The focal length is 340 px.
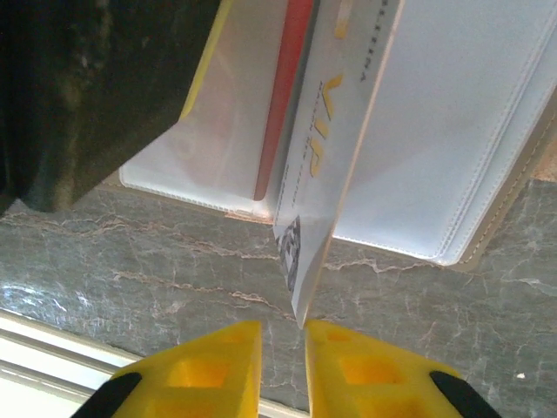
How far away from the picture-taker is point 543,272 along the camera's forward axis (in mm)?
136

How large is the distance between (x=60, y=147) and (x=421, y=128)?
0.324 ft

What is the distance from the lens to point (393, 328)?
0.521 ft

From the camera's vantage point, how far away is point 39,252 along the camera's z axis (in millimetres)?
167

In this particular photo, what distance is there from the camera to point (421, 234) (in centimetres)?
12.4

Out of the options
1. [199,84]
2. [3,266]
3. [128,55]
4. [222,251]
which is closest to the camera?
[128,55]

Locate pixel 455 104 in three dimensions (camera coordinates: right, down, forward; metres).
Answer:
(0.054, -0.031, 0.105)

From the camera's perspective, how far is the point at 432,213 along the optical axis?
0.392ft

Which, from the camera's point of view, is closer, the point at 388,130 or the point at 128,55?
the point at 128,55

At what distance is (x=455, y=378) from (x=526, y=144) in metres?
0.089

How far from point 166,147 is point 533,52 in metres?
0.120

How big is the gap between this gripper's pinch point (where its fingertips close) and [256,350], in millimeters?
20

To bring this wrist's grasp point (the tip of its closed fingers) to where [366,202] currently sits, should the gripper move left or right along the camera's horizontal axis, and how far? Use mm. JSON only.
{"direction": "right", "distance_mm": 30}

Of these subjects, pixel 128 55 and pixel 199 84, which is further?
pixel 199 84

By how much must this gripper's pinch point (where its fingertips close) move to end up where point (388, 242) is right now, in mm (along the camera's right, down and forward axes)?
(40, -22, 34)

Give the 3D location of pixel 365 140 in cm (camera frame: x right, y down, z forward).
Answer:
(2.8, -2.2, 11.4)

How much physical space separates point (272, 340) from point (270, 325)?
0.010 metres

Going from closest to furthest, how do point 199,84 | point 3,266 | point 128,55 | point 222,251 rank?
point 128,55
point 199,84
point 222,251
point 3,266

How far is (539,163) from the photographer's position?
0.117 m

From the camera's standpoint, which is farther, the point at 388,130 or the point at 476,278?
the point at 476,278

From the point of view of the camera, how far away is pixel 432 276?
14.3 cm

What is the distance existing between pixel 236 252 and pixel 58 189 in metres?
0.095

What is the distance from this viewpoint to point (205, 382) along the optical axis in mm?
73

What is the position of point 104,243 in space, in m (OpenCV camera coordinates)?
(-0.083, 0.017, 0.159)

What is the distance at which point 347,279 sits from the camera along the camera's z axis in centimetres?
15.0

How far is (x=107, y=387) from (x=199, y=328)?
0.120 meters

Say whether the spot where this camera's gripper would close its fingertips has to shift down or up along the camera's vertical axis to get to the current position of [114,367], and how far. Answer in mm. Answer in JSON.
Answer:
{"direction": "down", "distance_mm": 60}
